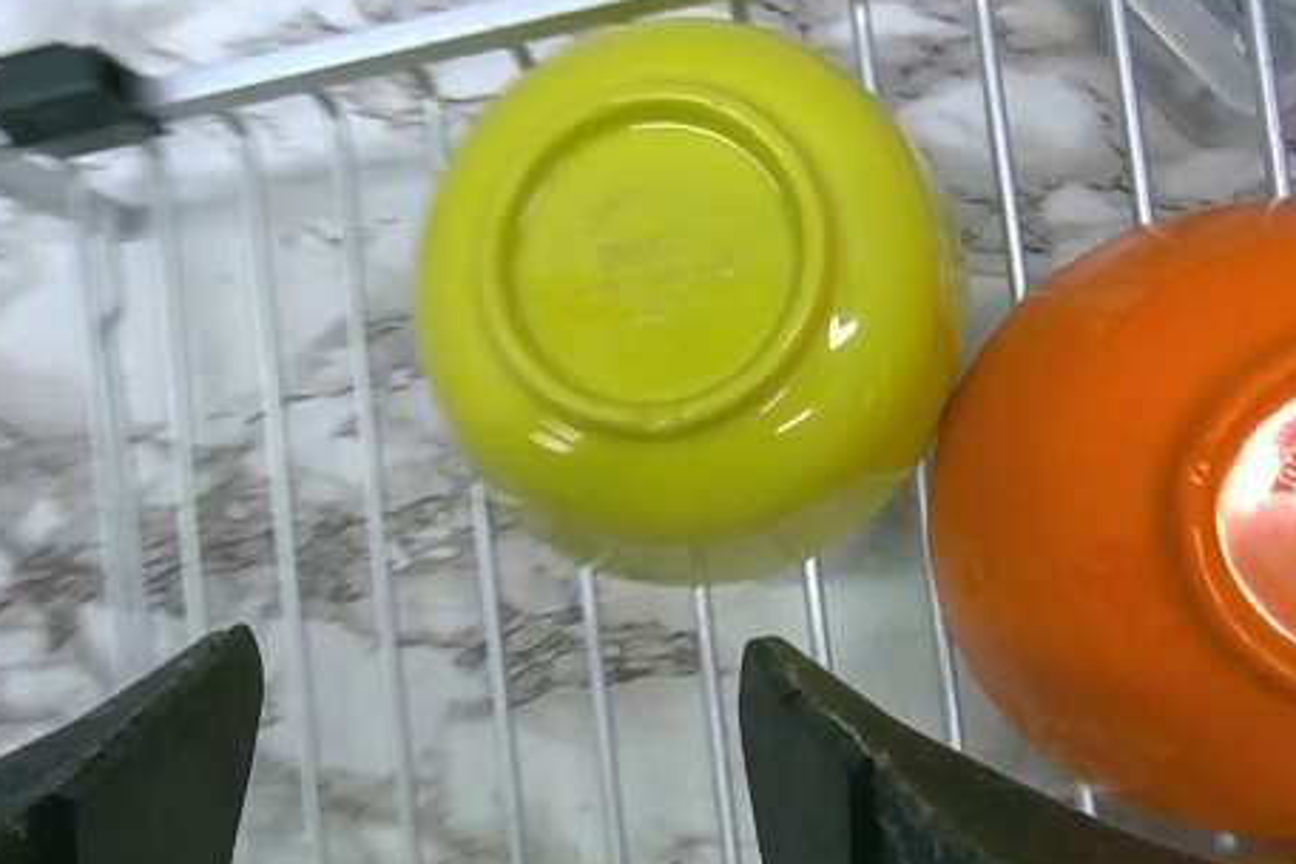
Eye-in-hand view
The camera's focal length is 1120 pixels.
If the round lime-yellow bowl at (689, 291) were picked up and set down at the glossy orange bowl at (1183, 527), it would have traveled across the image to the right.
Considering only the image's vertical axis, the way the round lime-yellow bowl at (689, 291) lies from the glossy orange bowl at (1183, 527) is up.
